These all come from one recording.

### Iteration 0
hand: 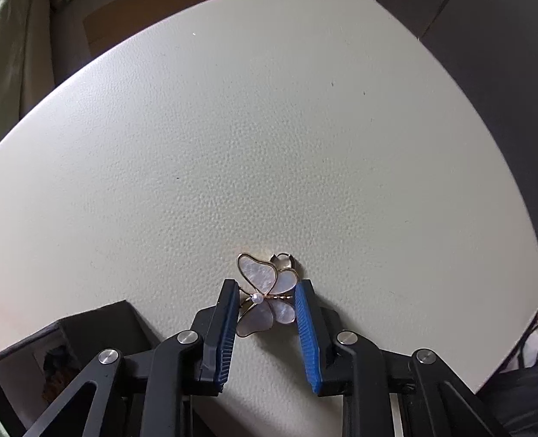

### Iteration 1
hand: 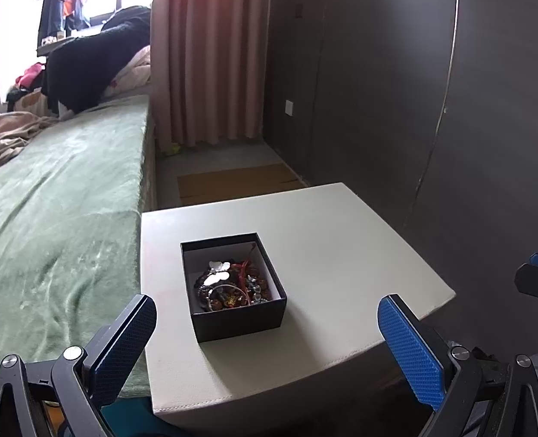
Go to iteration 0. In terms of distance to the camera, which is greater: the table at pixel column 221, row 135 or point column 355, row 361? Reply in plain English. The table at pixel column 221, row 135 is further away.
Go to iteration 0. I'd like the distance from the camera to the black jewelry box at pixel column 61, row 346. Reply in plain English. Its depth is about 64mm.
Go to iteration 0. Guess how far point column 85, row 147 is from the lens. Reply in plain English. I'd say 133mm.
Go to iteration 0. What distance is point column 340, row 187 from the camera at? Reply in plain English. Looks like 135mm.
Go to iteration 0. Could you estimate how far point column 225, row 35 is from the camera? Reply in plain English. Roughly 147mm.
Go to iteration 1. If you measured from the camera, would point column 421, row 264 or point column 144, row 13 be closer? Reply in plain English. Pretty sure it's point column 421, row 264.
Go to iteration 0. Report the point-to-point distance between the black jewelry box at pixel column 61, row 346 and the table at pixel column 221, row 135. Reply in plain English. About 125mm, straight-line.
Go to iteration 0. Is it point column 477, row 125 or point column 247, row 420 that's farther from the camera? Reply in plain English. Farther: point column 477, row 125
